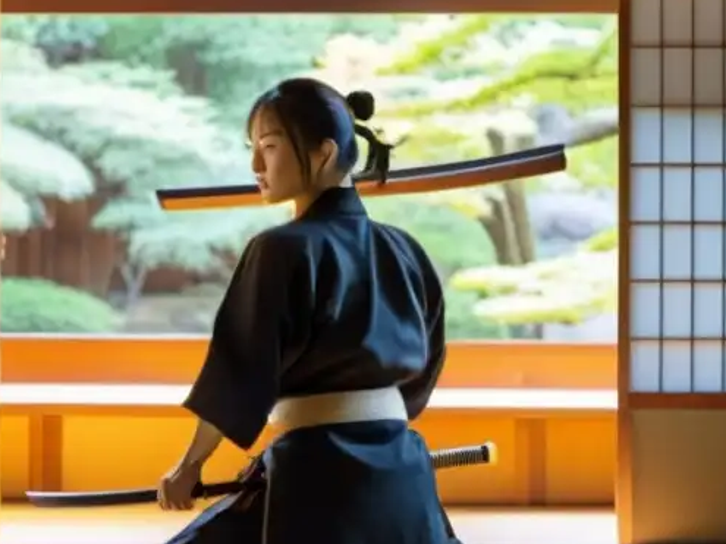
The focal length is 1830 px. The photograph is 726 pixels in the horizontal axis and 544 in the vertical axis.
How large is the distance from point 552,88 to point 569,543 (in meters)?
5.09

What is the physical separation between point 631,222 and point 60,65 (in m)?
6.02

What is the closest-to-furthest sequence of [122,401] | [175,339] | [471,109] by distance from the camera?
[122,401]
[175,339]
[471,109]

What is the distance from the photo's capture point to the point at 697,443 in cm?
566

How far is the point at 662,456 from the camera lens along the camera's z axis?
222 inches

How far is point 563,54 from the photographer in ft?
34.4

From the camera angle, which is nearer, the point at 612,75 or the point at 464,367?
the point at 464,367

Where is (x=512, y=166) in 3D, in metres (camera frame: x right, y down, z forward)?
(0.48, -0.34, 5.88)

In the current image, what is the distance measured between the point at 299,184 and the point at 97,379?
167 inches

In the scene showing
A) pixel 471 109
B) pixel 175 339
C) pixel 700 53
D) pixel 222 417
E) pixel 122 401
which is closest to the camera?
pixel 222 417

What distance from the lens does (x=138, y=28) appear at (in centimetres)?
1102

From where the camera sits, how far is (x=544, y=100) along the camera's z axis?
1052 centimetres

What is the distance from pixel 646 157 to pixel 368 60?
5.09m

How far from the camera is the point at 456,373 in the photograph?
321 inches

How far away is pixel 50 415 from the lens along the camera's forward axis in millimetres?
6656

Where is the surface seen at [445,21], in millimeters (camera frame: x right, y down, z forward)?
(476, -1455, 10614)

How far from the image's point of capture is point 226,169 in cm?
1097

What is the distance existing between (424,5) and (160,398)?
204 centimetres

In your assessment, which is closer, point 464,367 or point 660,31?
point 660,31

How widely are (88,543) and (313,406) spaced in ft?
5.65

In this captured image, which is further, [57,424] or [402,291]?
[57,424]

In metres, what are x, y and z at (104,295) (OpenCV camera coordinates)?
(-1.54, 0.14, 10.90)

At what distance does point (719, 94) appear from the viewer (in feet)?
18.7
